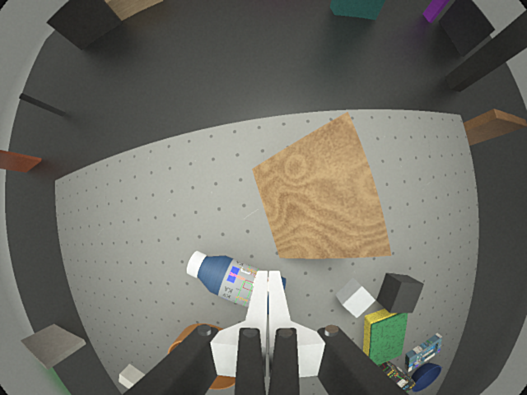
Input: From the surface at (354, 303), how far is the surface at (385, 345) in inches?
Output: 4
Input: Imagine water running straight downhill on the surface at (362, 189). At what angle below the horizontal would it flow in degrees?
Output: 51
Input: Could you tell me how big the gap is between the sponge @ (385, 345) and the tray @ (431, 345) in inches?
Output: 2
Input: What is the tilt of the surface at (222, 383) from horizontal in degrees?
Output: 89
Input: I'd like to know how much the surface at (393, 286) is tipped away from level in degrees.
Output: 90
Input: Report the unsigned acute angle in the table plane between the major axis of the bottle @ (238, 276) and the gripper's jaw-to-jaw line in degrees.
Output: 21
